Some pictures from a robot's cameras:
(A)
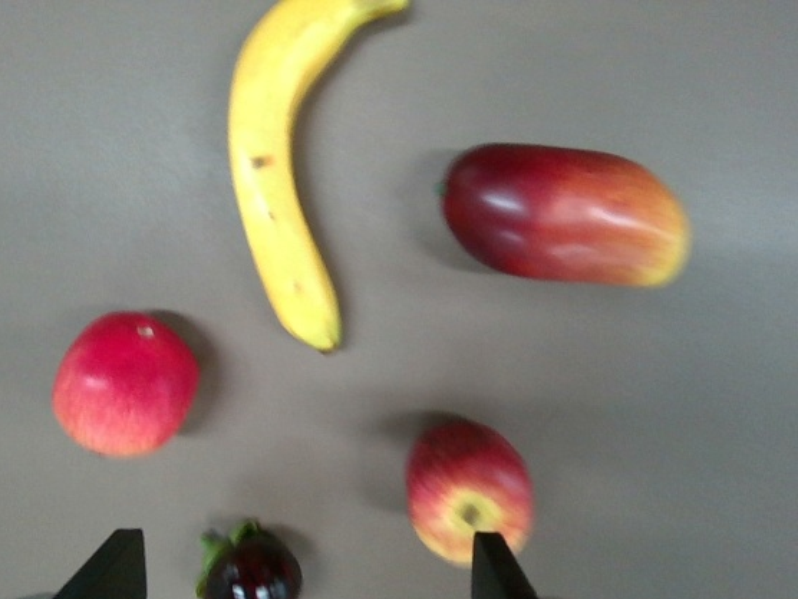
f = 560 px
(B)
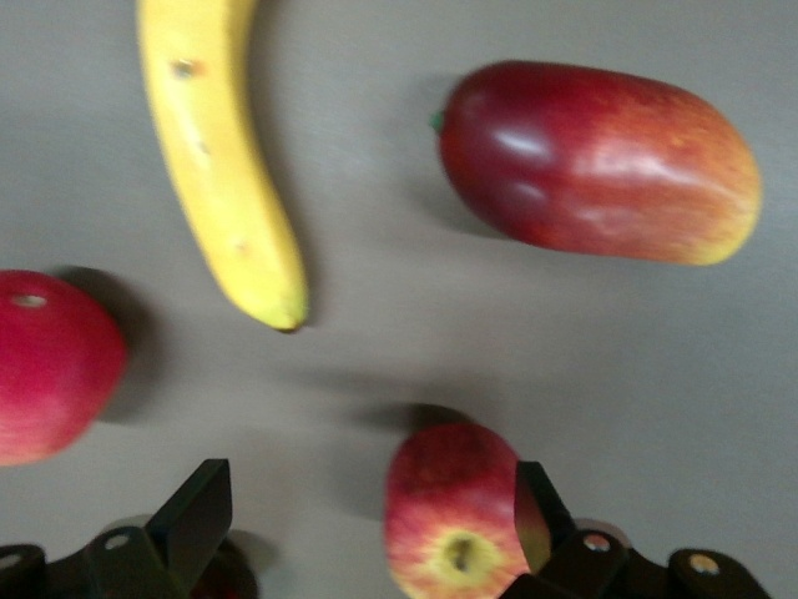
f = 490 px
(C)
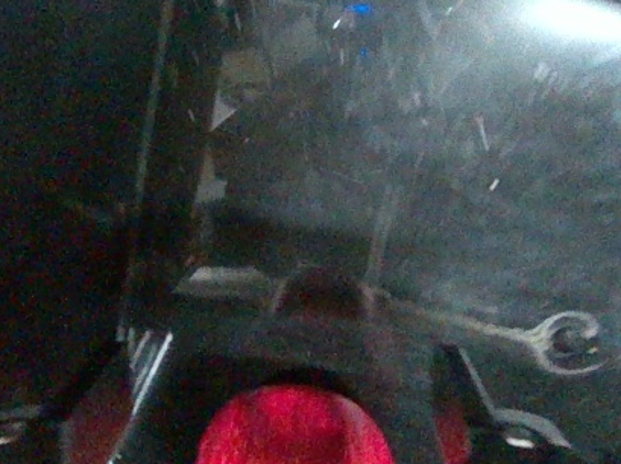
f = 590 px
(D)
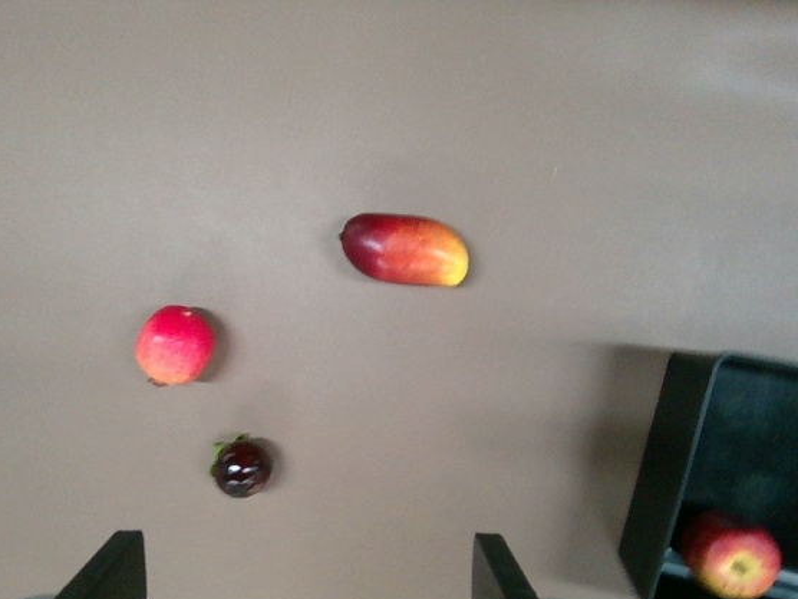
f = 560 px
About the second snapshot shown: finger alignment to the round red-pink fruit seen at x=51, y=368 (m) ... left: 0.12 / up: 0.04
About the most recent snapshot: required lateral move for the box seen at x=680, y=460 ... right
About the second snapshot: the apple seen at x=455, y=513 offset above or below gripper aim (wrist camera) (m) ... down: 0.02
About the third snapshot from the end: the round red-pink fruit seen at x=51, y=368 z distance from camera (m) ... 0.18
